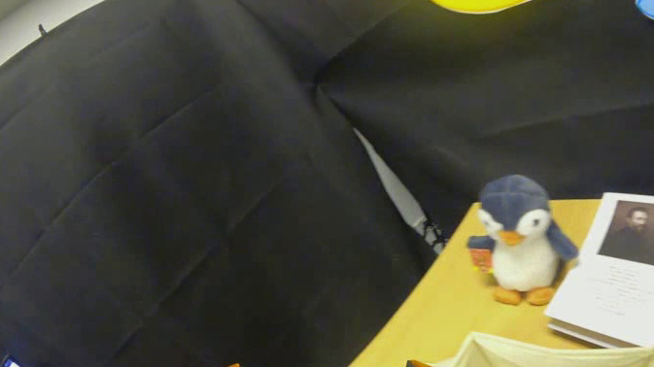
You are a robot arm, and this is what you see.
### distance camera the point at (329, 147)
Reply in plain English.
Seen from the camera, the point at (329, 147) lies at a depth of 104.3cm.

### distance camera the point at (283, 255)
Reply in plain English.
Seen from the camera, the point at (283, 255) lies at a depth of 91.0cm.

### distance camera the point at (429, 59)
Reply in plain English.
Seen from the camera, the point at (429, 59) lies at a depth of 68.0cm.

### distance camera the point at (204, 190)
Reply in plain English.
Seen from the camera, the point at (204, 190) lies at a depth of 84.1cm.

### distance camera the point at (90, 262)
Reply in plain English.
Seen from the camera, the point at (90, 262) lies at a depth of 63.8cm.

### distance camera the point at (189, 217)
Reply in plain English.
Seen from the camera, the point at (189, 217) lies at a depth of 80.4cm.

